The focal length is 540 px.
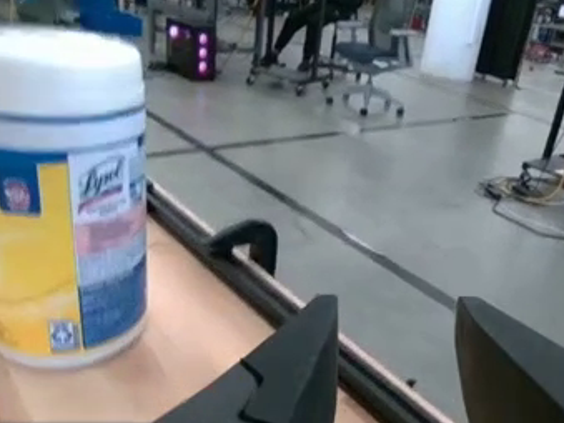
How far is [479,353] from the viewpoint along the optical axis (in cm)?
8.4

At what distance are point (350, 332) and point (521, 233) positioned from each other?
4.434 ft

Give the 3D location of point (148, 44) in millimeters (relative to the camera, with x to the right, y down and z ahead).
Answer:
(-1345, -1718, 5799)

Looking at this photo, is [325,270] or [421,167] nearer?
[325,270]

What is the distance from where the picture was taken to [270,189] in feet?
9.48

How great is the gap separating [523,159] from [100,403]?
3977mm

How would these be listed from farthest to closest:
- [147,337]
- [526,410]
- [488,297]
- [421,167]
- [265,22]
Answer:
1. [265,22]
2. [421,167]
3. [488,297]
4. [147,337]
5. [526,410]

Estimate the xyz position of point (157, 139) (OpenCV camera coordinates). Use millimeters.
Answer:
(-742, -437, 3402)

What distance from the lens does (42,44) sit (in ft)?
1.09

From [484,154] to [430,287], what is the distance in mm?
2031

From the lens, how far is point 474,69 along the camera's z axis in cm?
599.4

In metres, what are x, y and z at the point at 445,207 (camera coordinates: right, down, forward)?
(0.905, -0.023, 2.915)

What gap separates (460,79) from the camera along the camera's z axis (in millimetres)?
6054

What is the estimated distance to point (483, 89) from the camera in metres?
5.80

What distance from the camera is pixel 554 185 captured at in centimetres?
323.0

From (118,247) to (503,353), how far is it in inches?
12.81

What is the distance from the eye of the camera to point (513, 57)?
577.0cm

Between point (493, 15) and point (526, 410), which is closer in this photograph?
point (526, 410)

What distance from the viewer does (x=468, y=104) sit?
5196mm

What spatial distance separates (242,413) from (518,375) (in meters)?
0.04

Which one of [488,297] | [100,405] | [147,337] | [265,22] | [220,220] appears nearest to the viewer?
[100,405]

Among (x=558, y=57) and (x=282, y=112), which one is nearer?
(x=282, y=112)

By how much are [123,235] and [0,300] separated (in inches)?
3.37
